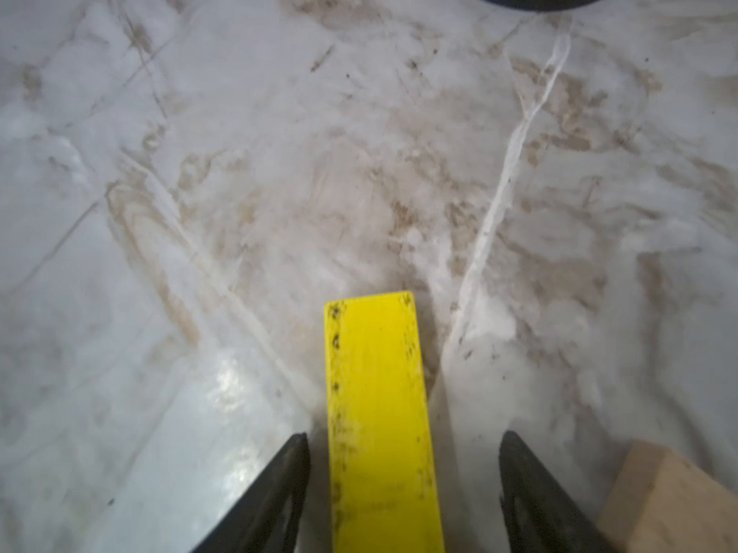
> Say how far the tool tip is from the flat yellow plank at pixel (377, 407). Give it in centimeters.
1.7 cm
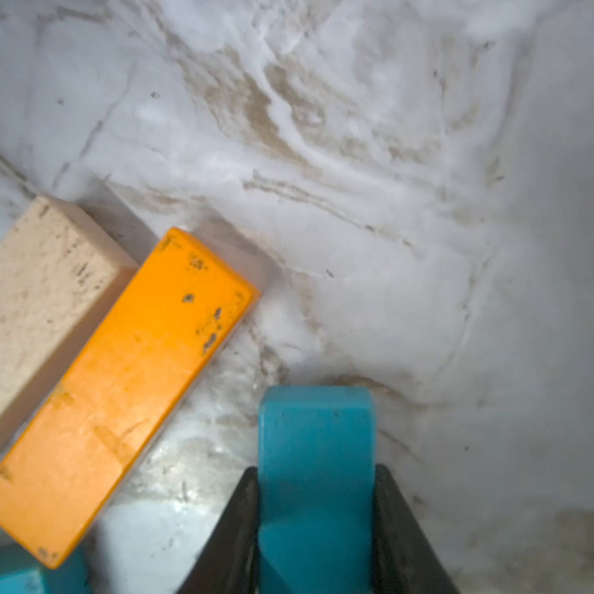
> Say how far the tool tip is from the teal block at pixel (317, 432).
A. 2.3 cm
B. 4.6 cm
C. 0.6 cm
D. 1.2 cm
A
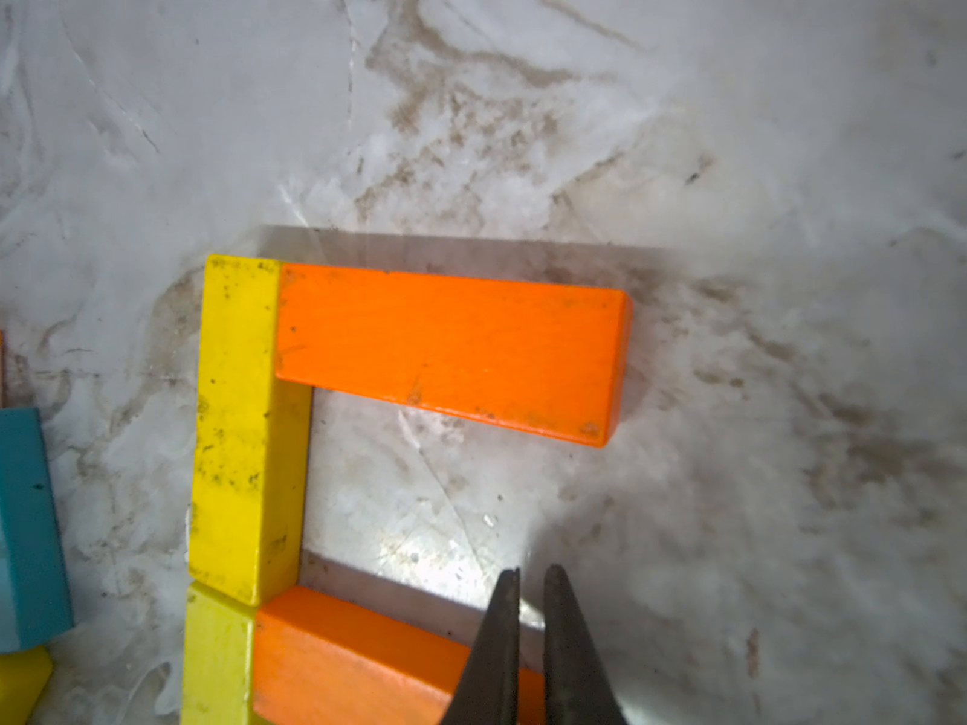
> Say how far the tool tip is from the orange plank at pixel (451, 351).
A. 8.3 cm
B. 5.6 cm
B
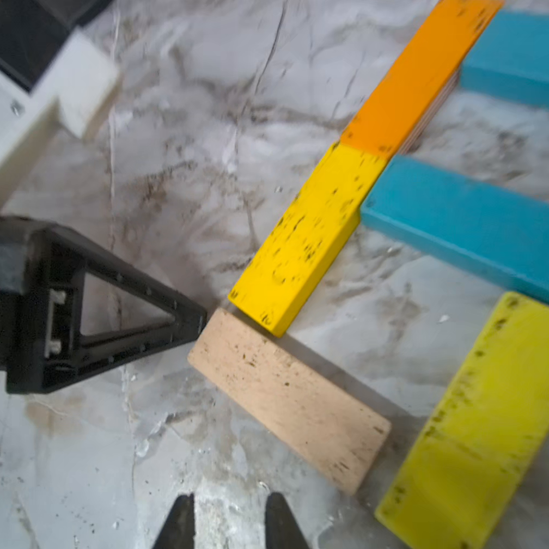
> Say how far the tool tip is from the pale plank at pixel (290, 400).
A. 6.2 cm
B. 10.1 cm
A
